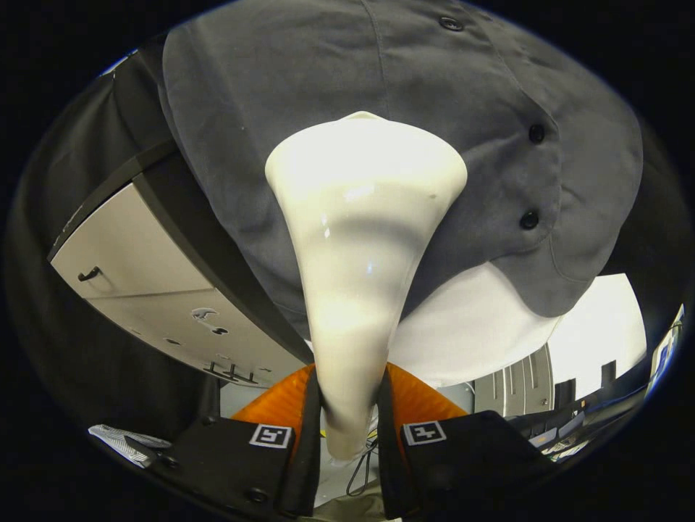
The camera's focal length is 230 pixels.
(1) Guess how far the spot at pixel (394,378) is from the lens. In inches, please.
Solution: 4.3 in
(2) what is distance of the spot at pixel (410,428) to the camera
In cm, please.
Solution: 6.0 cm
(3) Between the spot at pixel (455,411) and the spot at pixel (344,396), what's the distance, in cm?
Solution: 5.6 cm
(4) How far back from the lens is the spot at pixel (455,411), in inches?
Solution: 2.8 in
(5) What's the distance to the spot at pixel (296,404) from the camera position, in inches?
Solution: 3.4 in
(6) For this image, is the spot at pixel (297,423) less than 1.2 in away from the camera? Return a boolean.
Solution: False
